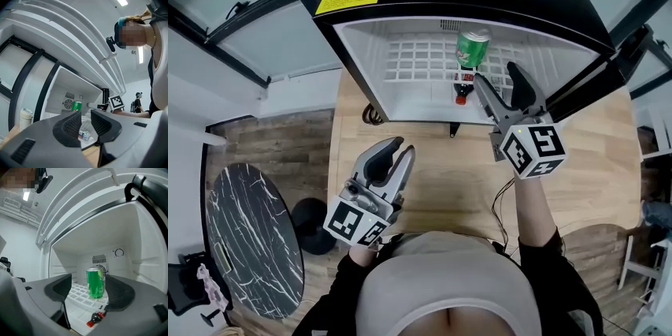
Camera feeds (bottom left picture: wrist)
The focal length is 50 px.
3D dist the can near (x=96, y=283) to the surface at (x=78, y=248) = 20 cm
distance camera to the surface at (x=78, y=248) = 28 cm
the surface at (x=131, y=265) → the surface at (x=93, y=278) length = 19 cm
